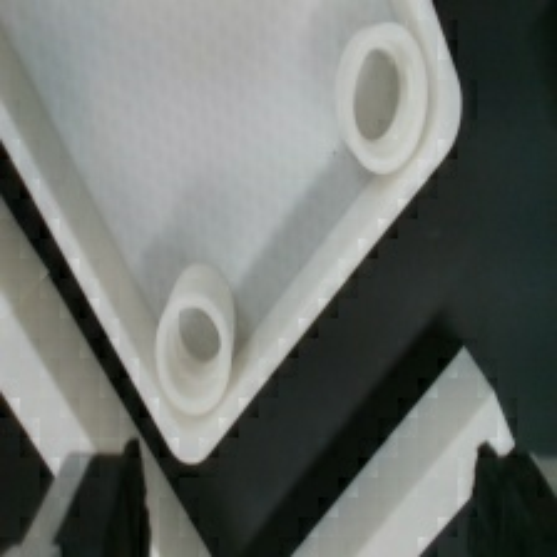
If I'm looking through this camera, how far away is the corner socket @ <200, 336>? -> About 19.8 centimeters
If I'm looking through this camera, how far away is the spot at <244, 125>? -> About 18.1 centimeters
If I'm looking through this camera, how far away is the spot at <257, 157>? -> About 18.3 centimeters
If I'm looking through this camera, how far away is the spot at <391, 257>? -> About 19.8 centimeters
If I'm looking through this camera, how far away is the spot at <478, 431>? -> About 18.6 centimeters
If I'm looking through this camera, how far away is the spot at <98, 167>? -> About 18.2 centimeters
